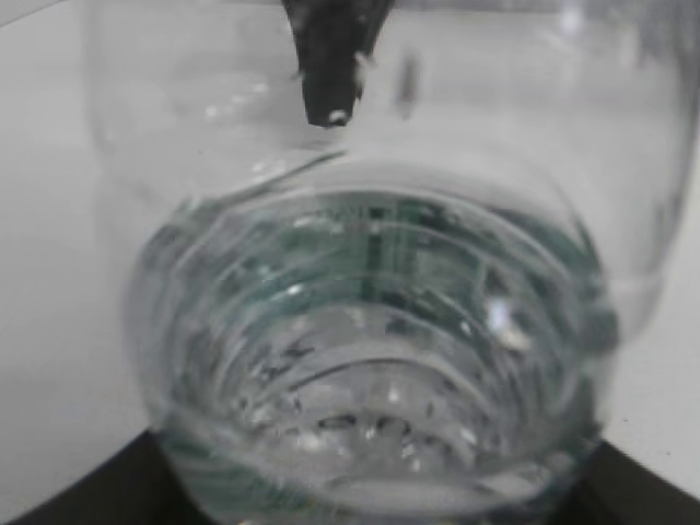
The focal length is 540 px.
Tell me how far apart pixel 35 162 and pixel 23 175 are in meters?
0.01

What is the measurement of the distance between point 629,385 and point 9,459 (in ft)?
0.61

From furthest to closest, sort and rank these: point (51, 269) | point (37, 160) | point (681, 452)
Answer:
point (37, 160) → point (51, 269) → point (681, 452)

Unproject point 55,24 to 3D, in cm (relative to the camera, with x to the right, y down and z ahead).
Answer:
(-25.1, -18.7, 46.2)

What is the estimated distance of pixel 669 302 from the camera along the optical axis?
0.679ft

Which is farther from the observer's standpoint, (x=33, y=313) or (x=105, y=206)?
(x=105, y=206)

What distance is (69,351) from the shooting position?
0.592 ft

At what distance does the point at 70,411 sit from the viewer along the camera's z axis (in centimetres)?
16.2

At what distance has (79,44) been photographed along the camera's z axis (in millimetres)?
418

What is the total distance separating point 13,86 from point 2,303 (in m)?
0.22

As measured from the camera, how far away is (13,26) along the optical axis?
456 millimetres

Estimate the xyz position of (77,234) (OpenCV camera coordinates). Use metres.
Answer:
(-0.118, -0.004, 0.234)

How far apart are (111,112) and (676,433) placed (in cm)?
32.6

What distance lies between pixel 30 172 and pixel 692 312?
0.30m

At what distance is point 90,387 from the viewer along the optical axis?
0.555ft

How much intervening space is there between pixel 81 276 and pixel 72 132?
13.1 centimetres

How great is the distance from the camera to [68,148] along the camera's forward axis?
0.29 m

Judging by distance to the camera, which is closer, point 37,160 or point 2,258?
point 2,258

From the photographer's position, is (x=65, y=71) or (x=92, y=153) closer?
(x=92, y=153)

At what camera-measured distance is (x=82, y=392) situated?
16.7cm

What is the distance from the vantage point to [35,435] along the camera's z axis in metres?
0.15

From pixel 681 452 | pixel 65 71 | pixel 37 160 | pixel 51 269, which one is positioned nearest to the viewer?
pixel 681 452

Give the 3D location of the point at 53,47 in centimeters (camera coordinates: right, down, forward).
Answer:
(-22.7, -15.0, 41.5)
